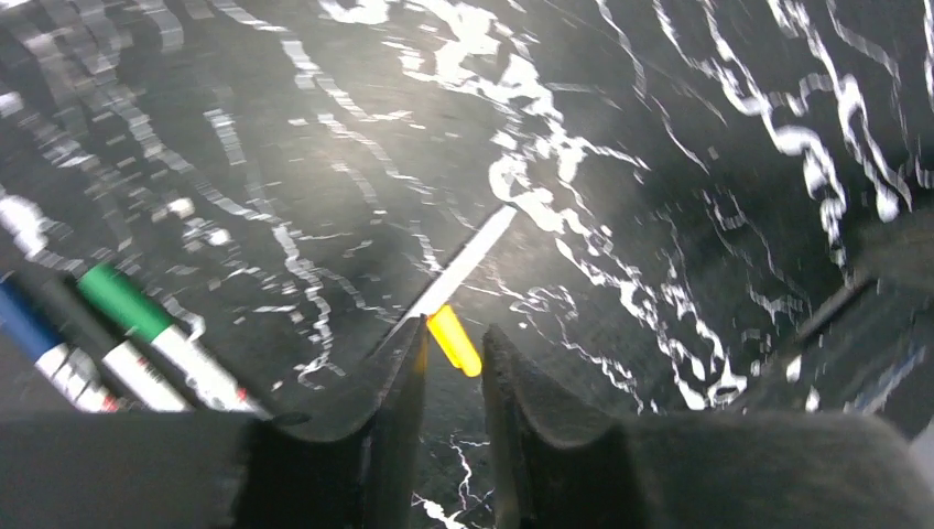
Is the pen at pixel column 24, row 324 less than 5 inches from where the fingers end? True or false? false
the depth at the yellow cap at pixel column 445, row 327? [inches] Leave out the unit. 9.9
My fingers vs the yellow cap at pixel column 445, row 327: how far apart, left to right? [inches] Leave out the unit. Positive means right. -0.2
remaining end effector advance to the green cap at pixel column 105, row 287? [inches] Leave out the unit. 2.1
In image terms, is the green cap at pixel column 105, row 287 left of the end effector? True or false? true
